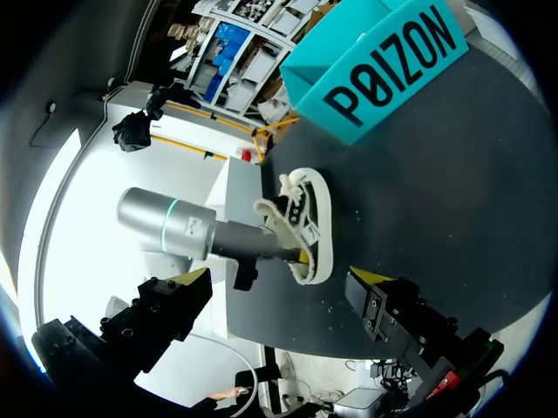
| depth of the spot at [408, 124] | 24.3 centimeters |
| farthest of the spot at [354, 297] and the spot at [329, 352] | the spot at [329, 352] |
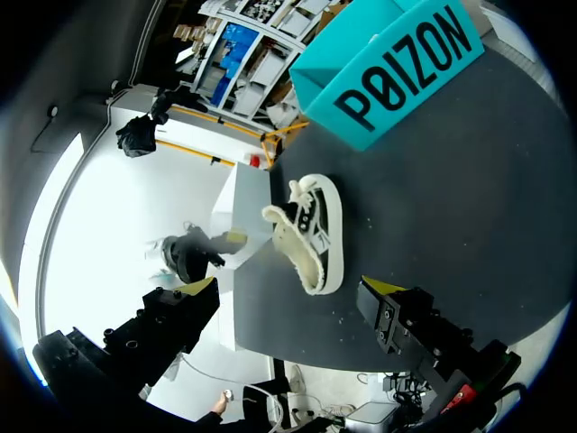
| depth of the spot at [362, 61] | 19.5 centimeters |
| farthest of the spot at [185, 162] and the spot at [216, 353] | the spot at [185, 162] |
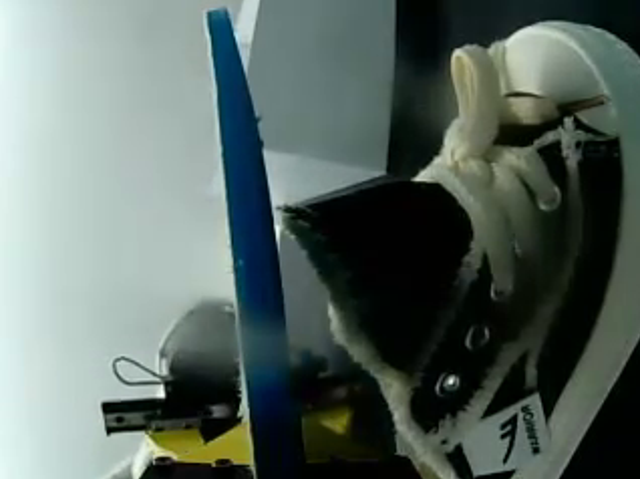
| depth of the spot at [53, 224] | 140.6 centimeters |
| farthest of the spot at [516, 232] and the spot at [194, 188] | the spot at [194, 188] |
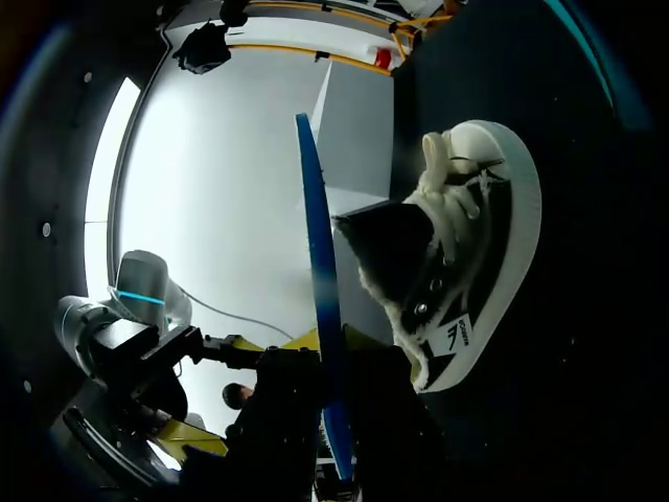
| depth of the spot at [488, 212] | 11.7 centimeters |
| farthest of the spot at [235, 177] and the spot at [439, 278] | the spot at [235, 177] |
